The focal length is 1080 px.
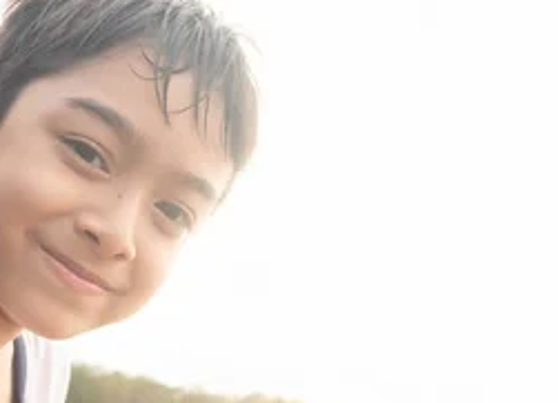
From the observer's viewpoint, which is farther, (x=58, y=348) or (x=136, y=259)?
(x=58, y=348)

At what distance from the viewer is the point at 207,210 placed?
1.02 m

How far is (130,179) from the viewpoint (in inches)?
36.8

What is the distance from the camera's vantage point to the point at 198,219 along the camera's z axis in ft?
3.34

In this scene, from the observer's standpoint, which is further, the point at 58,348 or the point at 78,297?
the point at 58,348

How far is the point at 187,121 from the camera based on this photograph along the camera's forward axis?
3.19 ft

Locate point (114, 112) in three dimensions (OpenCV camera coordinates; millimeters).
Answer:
(-139, -75, 926)

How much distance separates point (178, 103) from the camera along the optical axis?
967 mm

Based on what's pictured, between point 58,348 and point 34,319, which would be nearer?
point 34,319

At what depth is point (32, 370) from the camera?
118 centimetres

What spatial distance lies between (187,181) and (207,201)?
0.14ft

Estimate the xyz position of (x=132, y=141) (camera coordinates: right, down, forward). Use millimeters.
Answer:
(-125, -51, 929)

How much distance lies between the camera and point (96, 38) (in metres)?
0.98

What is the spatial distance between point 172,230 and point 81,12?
219 mm

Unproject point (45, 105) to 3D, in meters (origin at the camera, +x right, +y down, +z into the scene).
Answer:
(-0.20, -0.08, 0.94)

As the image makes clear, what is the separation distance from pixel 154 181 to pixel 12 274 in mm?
146

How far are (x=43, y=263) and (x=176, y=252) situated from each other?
146mm

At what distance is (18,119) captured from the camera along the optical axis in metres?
0.94

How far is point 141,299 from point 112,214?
0.37 feet

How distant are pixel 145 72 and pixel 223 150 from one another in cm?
10

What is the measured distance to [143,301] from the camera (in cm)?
101
